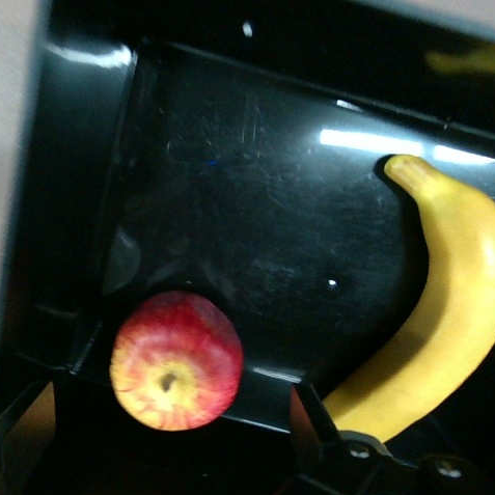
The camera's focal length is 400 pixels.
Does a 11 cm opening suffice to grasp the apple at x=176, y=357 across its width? yes
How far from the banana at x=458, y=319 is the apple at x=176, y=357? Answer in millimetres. 150
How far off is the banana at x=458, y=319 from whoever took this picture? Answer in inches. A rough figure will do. 8
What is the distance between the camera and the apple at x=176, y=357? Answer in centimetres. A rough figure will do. 20
